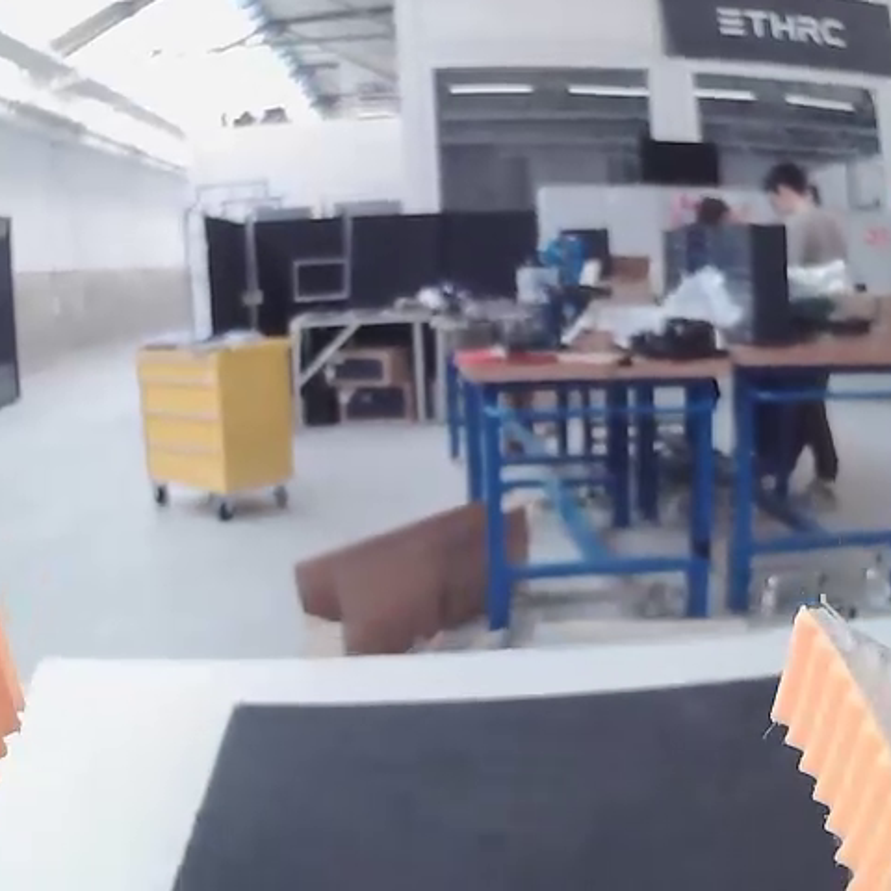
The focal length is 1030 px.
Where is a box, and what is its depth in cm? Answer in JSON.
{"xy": [361, 403], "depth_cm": 739.7}
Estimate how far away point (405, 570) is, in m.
3.131
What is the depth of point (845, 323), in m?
3.374
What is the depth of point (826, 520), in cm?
426.8
